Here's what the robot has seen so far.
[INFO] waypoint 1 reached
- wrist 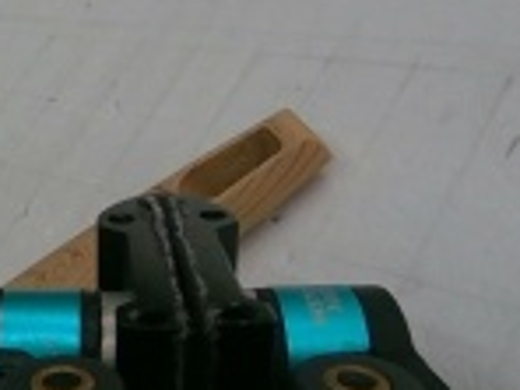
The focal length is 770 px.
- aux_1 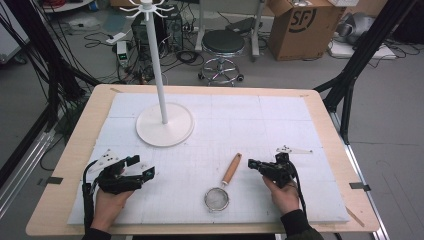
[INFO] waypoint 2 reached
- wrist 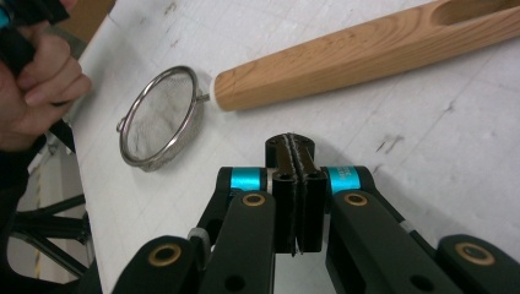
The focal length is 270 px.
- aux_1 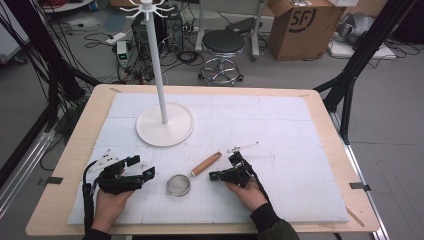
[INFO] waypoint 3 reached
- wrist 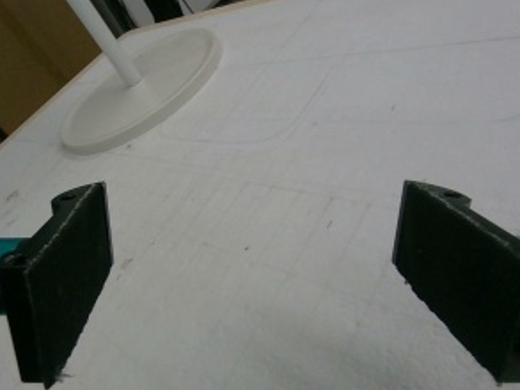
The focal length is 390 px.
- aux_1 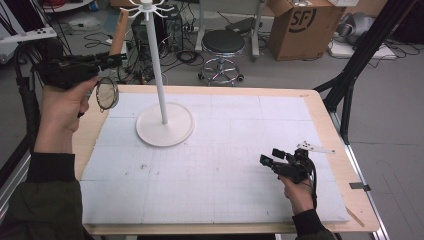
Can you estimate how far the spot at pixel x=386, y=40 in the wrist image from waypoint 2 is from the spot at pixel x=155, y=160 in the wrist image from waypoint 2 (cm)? About 13.1 centimetres apart.
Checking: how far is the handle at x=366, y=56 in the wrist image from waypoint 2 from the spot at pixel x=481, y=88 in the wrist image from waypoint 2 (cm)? The distance is about 3.6 centimetres.
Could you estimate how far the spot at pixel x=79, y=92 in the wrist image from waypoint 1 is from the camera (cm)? Somewhere near 21.3 centimetres.
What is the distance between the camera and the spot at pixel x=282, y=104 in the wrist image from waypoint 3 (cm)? 28.7 centimetres or so.
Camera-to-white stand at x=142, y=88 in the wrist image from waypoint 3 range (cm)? Roughly 40.5 centimetres.
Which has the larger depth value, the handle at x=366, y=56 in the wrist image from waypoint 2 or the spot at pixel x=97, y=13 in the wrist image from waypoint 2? Probably the spot at pixel x=97, y=13 in the wrist image from waypoint 2.
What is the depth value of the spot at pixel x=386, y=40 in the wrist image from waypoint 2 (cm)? I'd say 9.1 centimetres.
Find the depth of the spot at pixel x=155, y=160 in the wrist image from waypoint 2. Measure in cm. It's roughly 15.6 centimetres from the lens.
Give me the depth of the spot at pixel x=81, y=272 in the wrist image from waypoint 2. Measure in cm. I'd estimate 124.5 centimetres.
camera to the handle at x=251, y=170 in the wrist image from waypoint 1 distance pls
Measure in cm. It's 16.3 centimetres away.
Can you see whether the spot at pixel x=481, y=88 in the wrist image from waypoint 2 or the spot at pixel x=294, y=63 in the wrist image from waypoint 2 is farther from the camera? That's the spot at pixel x=294, y=63 in the wrist image from waypoint 2.
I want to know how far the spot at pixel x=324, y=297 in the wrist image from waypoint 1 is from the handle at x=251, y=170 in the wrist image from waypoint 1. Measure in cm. Roughly 8.3 centimetres in a straight line.
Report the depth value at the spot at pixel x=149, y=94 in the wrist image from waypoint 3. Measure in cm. Maybe 38.1 centimetres.
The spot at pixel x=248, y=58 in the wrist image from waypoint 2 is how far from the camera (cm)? The depth is 15.5 centimetres.
